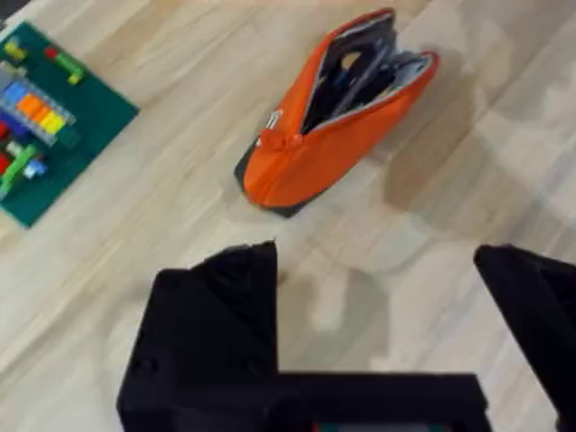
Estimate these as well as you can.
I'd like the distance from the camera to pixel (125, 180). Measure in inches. ~17.3 inches.
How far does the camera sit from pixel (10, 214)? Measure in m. ~0.415 meters.
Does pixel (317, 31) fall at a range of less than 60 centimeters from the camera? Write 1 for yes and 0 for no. 1
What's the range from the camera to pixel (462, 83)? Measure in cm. ~51.0 centimeters.
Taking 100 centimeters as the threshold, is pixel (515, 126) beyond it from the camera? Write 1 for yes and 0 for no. 0
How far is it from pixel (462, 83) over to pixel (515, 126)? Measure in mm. ~77 millimeters.
